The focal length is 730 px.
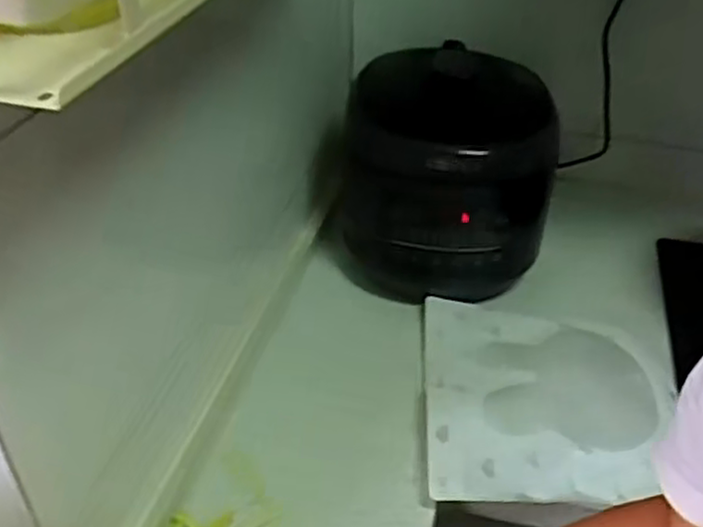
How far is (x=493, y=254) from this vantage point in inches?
34.49

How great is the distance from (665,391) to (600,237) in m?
0.357

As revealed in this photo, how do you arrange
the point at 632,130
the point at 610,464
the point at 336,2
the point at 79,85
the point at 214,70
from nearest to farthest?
the point at 79,85 → the point at 610,464 → the point at 336,2 → the point at 214,70 → the point at 632,130

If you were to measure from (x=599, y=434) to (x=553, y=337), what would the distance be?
0.529 ft

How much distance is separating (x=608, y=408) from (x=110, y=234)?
1.936 feet

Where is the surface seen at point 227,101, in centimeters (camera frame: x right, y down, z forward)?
(-16.3, -21.4, 98.1)

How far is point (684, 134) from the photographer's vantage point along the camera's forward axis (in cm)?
104.6

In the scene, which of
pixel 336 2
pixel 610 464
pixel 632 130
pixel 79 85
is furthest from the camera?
pixel 632 130

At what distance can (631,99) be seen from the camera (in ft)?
3.291

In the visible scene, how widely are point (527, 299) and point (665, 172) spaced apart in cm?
30.2

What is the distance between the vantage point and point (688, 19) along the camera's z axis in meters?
0.921

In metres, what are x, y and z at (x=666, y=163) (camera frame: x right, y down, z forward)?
(0.477, -0.152, 1.064)

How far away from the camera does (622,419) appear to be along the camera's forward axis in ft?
2.361

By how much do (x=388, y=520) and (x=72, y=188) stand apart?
0.488 m

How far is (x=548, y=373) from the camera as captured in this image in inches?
30.60

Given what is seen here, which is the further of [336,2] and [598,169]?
[598,169]

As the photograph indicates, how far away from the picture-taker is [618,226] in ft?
3.538

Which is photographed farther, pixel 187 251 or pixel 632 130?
pixel 632 130

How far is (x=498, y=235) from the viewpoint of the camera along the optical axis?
2.823 feet

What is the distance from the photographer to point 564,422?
2.387 ft

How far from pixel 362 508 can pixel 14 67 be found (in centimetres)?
50.9

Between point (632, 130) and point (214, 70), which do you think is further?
point (632, 130)

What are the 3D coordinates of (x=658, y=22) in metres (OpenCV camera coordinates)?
(0.396, -0.312, 0.911)
